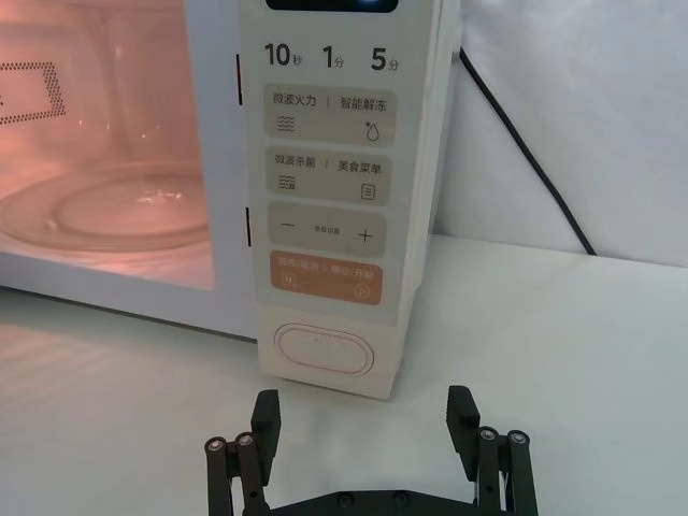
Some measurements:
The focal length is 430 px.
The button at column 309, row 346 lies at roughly 237 millimeters from the camera.
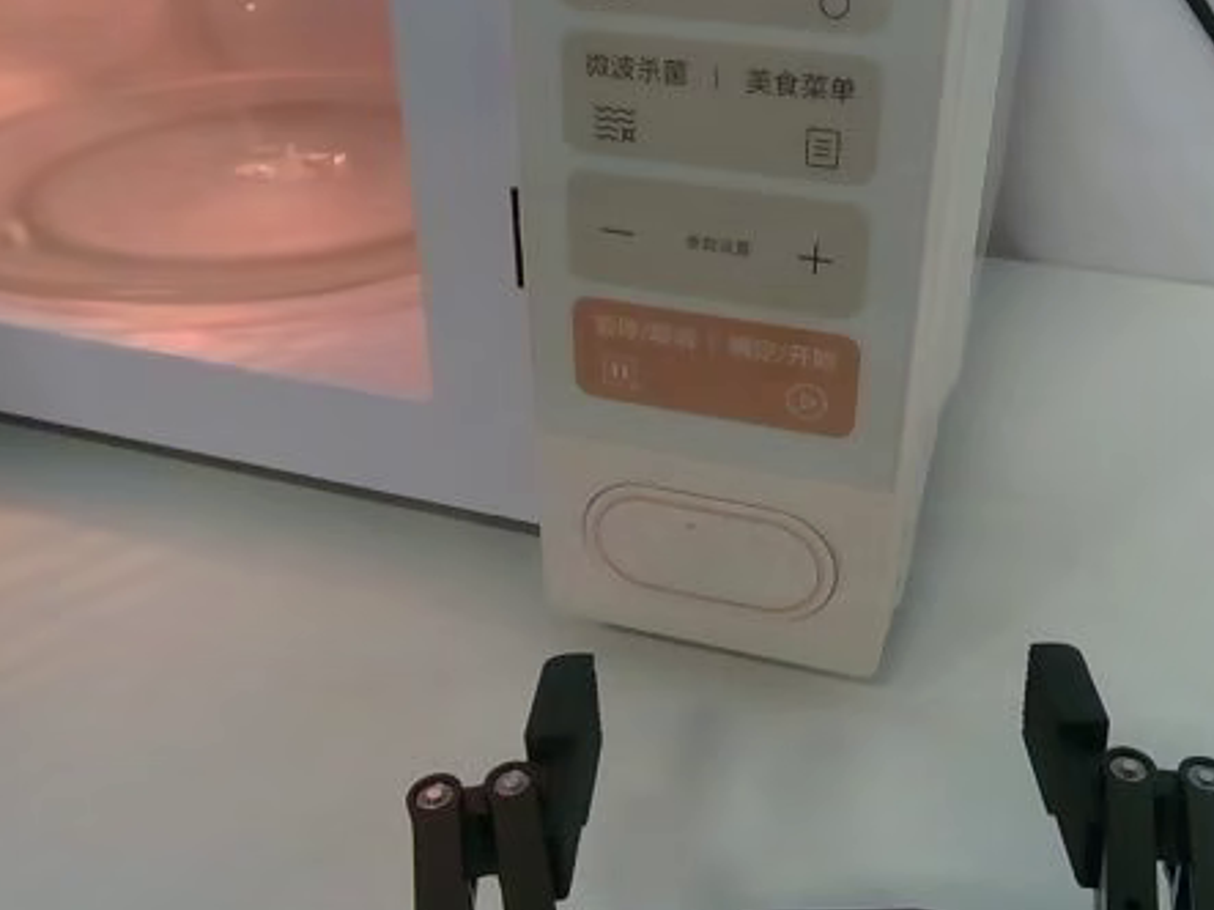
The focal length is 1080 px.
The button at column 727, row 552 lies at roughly 234 millimeters from the camera.
